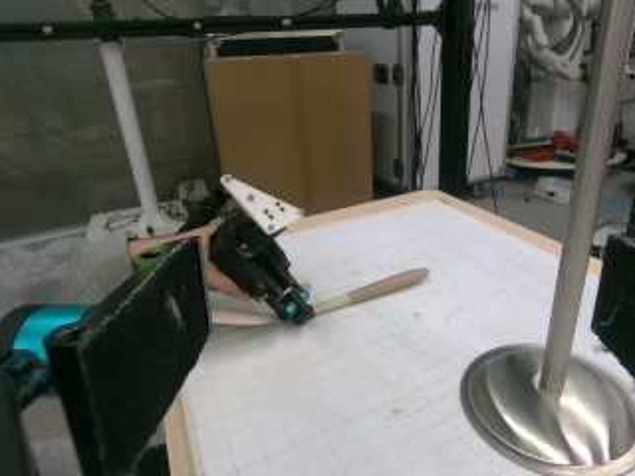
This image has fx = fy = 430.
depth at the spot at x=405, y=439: 328 millimetres
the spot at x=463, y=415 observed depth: 343 millimetres
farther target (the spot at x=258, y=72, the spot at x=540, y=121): the spot at x=540, y=121
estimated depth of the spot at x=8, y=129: 2265 millimetres
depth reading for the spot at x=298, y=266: 625 millimetres
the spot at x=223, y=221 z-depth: 497 millimetres
